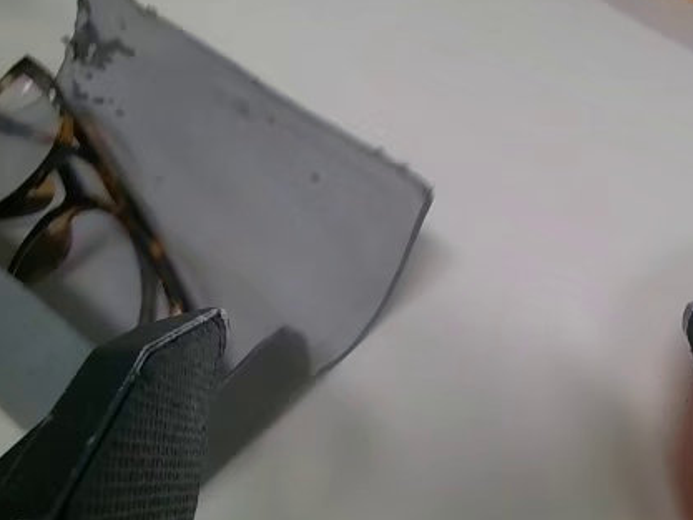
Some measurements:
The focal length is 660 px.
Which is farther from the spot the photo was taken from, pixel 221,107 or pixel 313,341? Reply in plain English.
Comparing pixel 313,341 and pixel 221,107, the more distant object is pixel 221,107.

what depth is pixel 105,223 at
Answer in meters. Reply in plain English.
Seen from the camera, pixel 105,223 lies at a depth of 0.216 m.

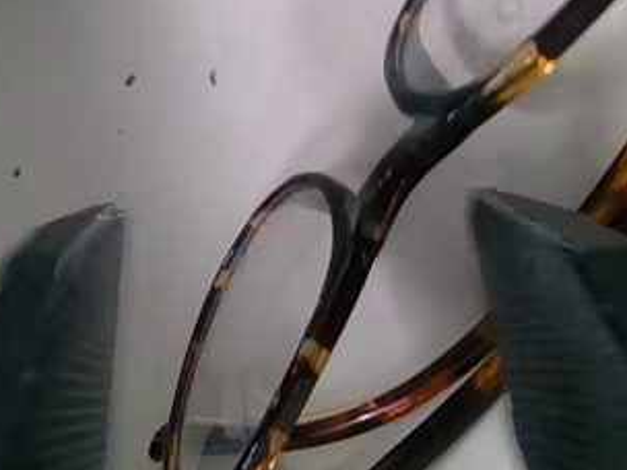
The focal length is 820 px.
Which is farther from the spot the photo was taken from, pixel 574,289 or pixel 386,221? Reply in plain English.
Comparing pixel 386,221 and pixel 574,289, the more distant object is pixel 386,221.

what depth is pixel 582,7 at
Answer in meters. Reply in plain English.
Seen from the camera, pixel 582,7 lies at a depth of 0.108 m.

